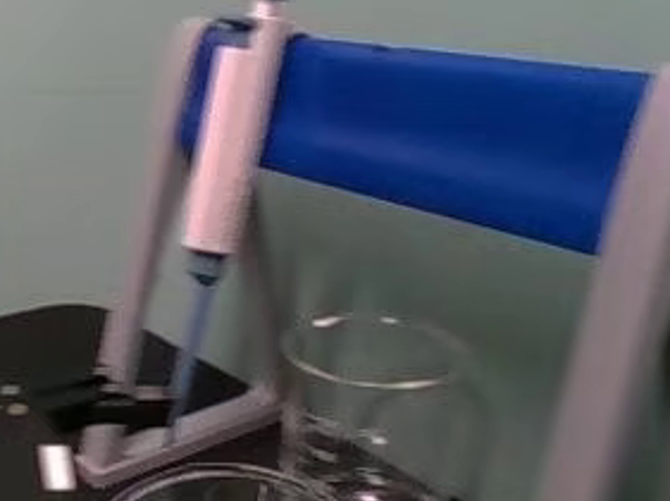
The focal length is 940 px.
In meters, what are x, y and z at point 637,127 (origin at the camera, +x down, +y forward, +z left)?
(-0.043, 0.348, -0.103)

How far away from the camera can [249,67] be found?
1.495ft

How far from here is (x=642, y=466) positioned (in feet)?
1.59

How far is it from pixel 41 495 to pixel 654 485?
303mm

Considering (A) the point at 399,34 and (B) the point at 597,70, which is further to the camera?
(A) the point at 399,34

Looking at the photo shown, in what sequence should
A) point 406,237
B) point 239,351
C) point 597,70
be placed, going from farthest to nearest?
1. point 239,351
2. point 406,237
3. point 597,70

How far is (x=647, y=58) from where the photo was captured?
0.45 meters

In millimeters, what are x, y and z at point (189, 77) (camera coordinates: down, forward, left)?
(-93, 501, 78)

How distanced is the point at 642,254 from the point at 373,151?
133 mm

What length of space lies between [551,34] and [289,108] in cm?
13.1

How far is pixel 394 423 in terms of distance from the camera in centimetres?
45.3

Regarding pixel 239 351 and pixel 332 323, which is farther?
pixel 239 351

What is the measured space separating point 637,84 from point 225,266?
21.2cm

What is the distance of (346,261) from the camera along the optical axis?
60.9 centimetres

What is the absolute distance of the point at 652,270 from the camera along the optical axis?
342 mm

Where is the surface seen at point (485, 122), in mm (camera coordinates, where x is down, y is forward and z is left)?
(-52, 395, -59)

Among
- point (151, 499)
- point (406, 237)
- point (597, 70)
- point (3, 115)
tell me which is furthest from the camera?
point (3, 115)

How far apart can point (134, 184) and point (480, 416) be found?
353 millimetres

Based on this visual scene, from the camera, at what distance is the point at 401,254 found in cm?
57.5

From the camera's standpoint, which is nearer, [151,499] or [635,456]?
[151,499]

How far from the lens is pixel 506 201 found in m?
0.39

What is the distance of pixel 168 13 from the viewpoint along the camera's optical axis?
2.258ft

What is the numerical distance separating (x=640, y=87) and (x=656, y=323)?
0.276 ft
